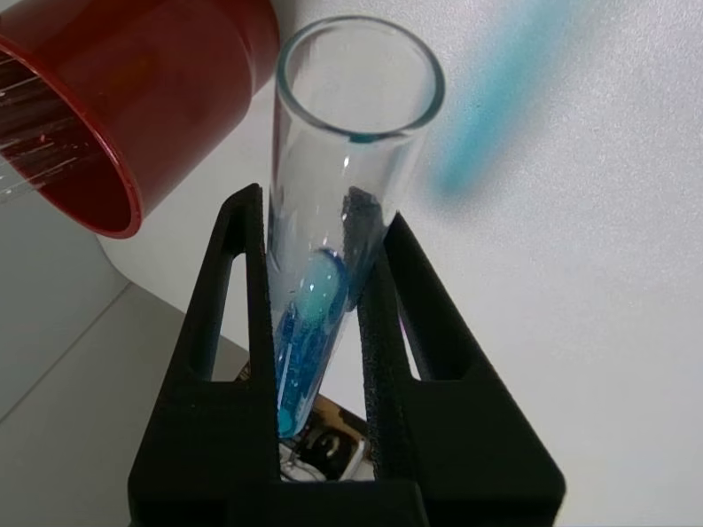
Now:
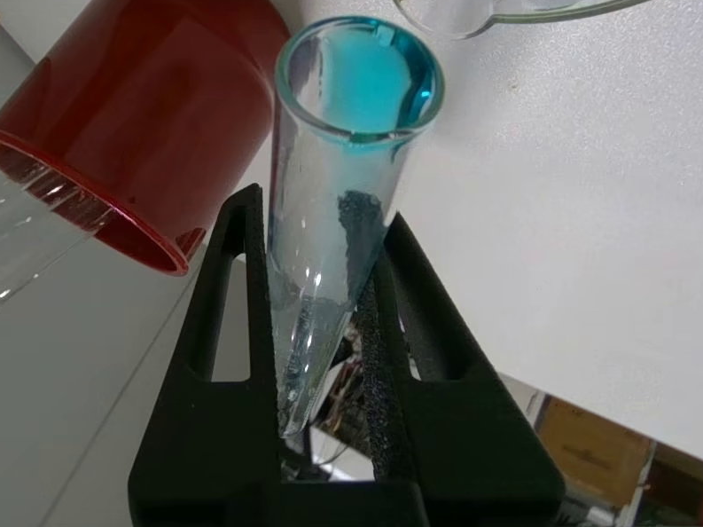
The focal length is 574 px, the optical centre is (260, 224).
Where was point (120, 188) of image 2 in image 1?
[106, 117]
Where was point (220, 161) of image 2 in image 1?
[198, 124]
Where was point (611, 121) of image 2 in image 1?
[558, 149]
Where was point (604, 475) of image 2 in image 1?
out of view
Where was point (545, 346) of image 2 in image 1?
hidden
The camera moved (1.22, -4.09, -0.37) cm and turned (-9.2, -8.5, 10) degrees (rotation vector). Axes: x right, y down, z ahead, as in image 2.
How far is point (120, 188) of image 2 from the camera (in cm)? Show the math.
Match in image 1: (106, 117)
Lens distortion: small
Corrected for the turn = (106, 117) rotated by (9.2, 8.5, -10) degrees = (166, 45)
Shift in y = 45 - 188 = -143 px
Pixels from centre = 45 - 224 = -179 px
Depth = (focal length * move down - pixels from centre * move ahead) / shift = (574 * (-4.09) - (-179) * (-0.37)) / (-143) = (-2347.66 - 66.23) / (-143) = -2413.89 / (-143) = 16.9 cm
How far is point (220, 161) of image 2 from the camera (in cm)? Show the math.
Match in image 1: (198, 124)
Lens distortion: small
Corrected for the turn = (198, 124) rotated by (9.2, 8.5, -10) degrees = (257, 32)
Shift in y = 32 - 161 = -129 px
Pixels from centre = 32 - 224 = -192 px
Depth = (focal length * move down - pixels from centre * move ahead) / shift = (574 * (-4.09) - (-192) * (-0.37)) / (-129) = (-2347.66 - 71.04) / (-129) = -2418.7 / (-129) = 18.7 cm
